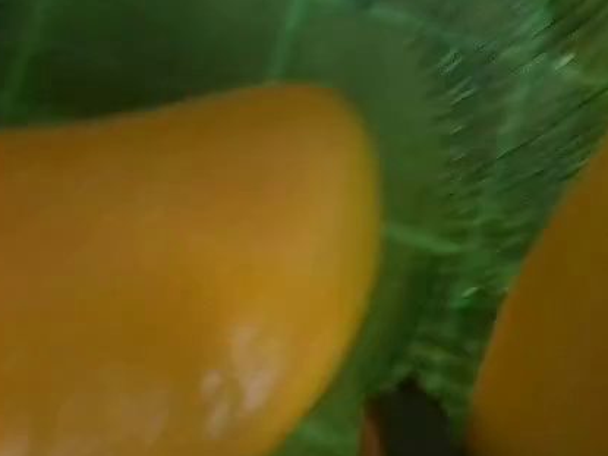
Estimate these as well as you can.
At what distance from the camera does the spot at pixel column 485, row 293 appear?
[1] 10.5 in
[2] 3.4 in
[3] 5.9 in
1
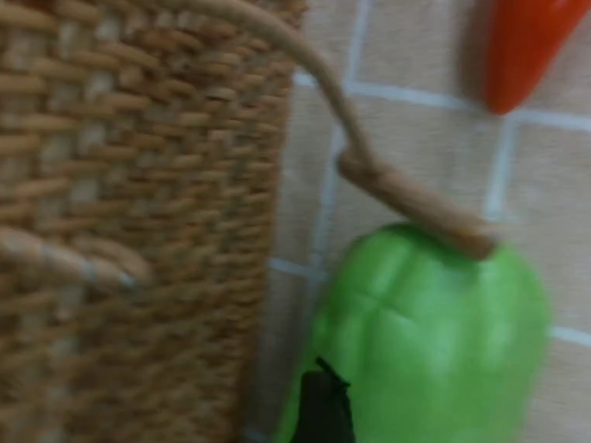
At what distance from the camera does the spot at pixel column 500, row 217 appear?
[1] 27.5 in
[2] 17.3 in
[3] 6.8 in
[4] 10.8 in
3
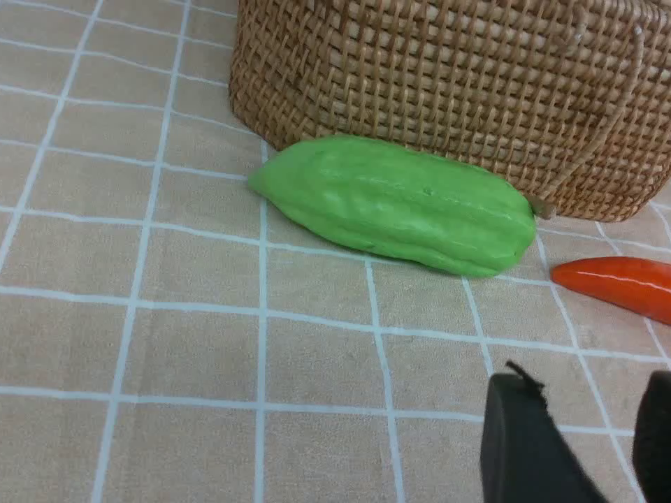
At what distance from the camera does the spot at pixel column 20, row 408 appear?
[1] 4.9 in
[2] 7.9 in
2
